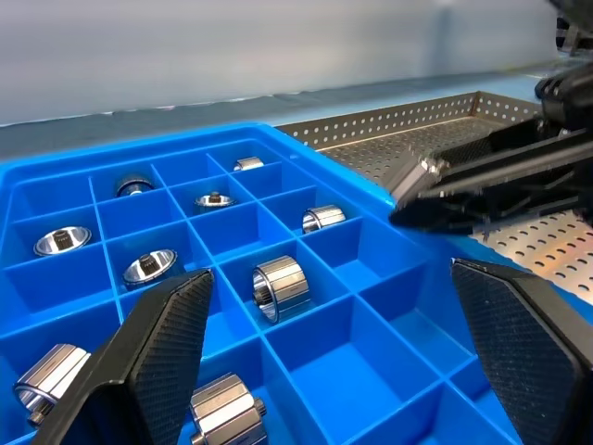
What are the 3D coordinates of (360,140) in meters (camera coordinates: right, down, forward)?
(0.090, -0.120, 0.508)

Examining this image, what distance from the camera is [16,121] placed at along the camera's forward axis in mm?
552

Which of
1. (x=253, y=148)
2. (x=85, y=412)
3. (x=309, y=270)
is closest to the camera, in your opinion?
(x=85, y=412)

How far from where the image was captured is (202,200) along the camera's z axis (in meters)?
0.283

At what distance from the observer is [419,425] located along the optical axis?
0.147 meters

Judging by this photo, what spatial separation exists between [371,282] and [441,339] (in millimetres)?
57

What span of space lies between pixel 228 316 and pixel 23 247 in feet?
0.479

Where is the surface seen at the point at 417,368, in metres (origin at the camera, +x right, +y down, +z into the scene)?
(0.051, 0.060, 0.153)

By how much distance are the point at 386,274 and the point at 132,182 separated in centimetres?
21.0

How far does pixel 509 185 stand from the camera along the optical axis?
0.125 meters

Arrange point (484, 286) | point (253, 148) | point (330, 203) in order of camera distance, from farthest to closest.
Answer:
point (253, 148) → point (330, 203) → point (484, 286)

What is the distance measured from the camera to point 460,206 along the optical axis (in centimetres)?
13.2

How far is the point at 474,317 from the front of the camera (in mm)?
93

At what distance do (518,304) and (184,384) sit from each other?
73 millimetres

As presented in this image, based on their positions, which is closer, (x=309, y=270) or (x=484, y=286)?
(x=484, y=286)

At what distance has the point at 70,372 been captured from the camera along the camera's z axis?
14.7 cm

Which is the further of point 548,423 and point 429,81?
point 429,81

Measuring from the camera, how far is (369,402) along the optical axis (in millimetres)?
170

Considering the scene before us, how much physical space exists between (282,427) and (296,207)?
16.1 cm

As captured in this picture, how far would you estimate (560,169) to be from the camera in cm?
12.0

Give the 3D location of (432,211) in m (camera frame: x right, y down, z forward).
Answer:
(0.051, -0.006, 0.138)

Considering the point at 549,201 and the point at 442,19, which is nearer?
the point at 549,201

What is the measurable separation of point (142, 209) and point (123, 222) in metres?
0.016
